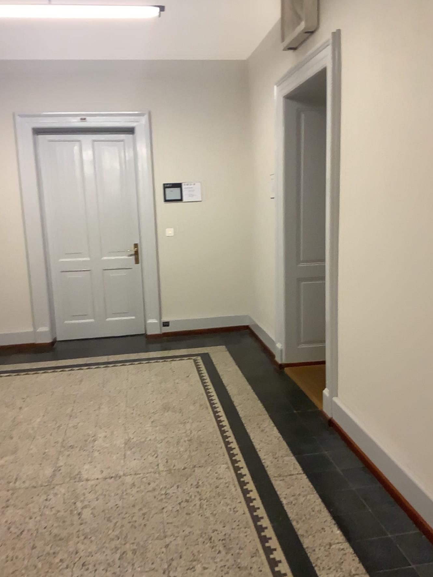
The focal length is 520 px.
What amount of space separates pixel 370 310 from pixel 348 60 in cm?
146

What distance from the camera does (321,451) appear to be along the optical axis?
3.10 meters

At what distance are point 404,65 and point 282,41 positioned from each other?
2.09m

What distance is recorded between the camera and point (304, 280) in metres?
4.60

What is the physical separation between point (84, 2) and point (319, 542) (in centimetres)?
353

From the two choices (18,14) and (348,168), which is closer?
(348,168)

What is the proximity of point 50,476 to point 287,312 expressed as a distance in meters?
2.43

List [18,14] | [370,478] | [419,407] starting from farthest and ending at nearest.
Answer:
[18,14] > [370,478] > [419,407]

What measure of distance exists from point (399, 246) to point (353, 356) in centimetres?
93

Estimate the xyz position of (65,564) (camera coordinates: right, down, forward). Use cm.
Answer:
(-65, 118, 224)

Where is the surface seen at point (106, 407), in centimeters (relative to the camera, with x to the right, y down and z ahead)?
(-82, 88, 387)

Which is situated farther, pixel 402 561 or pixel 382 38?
pixel 382 38

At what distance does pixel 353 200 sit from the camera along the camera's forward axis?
304cm

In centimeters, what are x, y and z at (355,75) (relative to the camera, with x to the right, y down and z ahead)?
(79, -121, 292)

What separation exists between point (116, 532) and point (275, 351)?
257 cm

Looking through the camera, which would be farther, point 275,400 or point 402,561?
point 275,400

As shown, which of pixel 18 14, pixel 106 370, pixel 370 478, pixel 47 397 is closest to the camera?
pixel 370 478

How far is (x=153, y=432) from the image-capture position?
3.44 meters

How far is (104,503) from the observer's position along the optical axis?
2668mm

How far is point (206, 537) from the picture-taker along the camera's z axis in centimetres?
238

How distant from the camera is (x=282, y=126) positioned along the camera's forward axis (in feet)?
14.0

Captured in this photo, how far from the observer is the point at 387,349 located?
2.74m

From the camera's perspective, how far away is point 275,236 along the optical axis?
15.1ft
